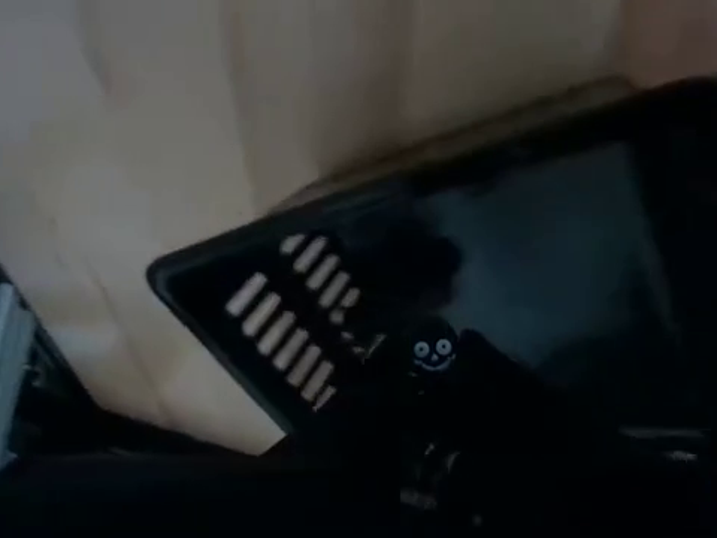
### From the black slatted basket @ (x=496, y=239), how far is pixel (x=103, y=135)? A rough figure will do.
About 13 cm apart.

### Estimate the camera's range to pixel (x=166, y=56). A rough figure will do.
13 cm from the camera.

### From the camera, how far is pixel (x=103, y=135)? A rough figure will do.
About 16 cm.

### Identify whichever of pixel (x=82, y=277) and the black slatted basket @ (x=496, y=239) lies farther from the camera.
That would be pixel (x=82, y=277).

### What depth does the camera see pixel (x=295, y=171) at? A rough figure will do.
Around 14 cm.

